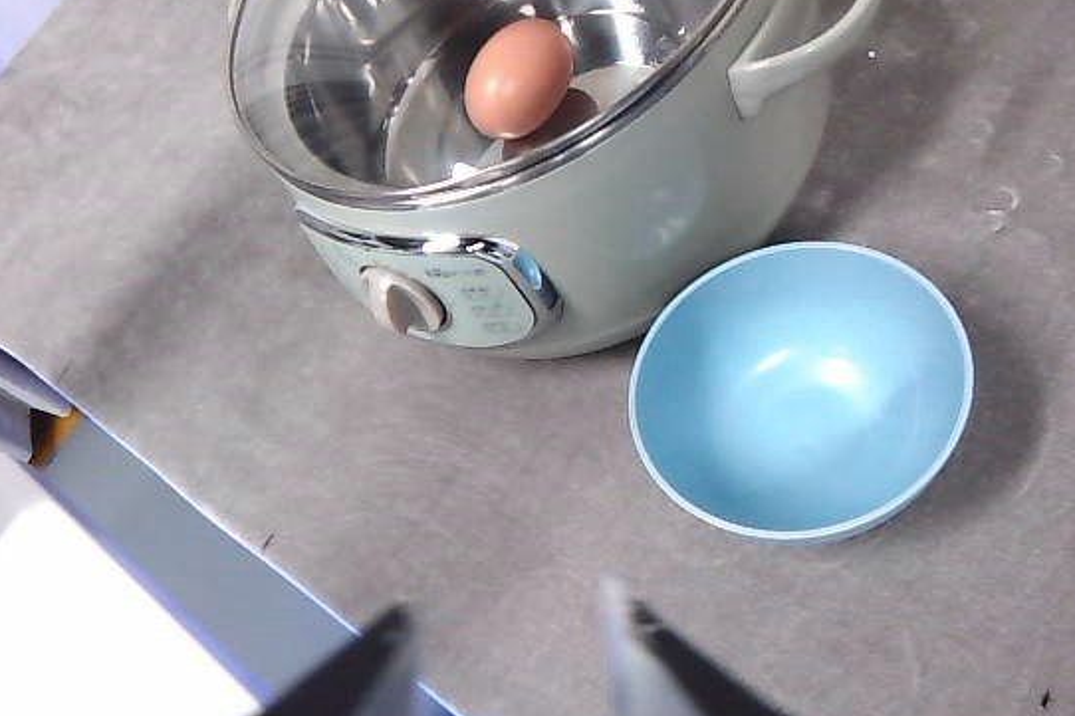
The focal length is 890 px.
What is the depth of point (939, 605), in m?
0.334
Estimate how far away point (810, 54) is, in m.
0.303
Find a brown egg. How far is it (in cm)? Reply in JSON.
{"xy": [524, 68], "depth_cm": 40.9}
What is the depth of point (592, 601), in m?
0.387
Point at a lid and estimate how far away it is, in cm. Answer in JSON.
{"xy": [348, 62], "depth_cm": 43.9}
